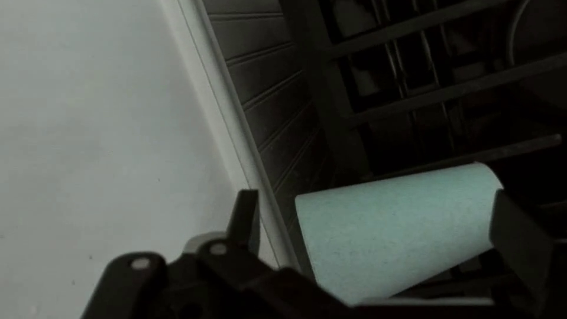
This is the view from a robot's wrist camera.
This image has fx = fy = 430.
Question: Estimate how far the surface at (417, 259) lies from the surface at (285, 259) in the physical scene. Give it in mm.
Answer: About 157 millimetres

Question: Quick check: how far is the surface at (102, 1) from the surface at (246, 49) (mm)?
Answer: About 196 millimetres

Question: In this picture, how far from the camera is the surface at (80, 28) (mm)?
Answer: About 243 millimetres

